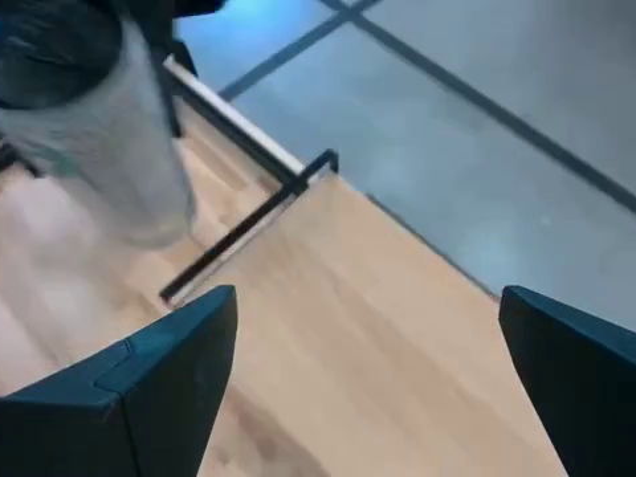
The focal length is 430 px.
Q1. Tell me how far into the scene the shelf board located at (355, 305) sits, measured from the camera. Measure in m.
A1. 0.38 meters

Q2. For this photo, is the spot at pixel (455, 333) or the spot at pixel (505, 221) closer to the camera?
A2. the spot at pixel (455, 333)

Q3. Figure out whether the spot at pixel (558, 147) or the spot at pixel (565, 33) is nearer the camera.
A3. the spot at pixel (558, 147)

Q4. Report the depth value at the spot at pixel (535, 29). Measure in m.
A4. 1.90 meters

